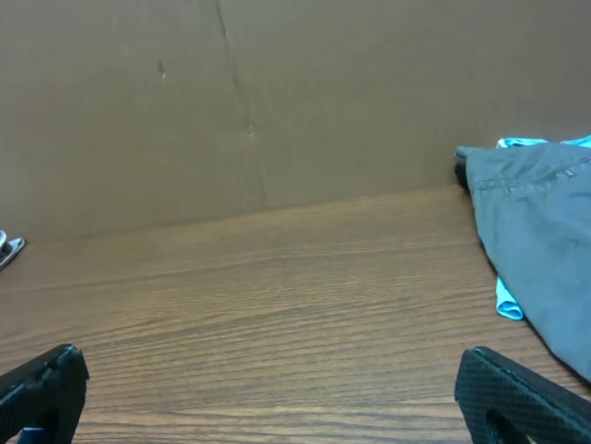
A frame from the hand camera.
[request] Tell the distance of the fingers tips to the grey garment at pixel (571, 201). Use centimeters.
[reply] 43.4cm.
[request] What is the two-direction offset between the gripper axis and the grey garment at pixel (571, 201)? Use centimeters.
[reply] Right by 30.2cm; down by 7.7cm.
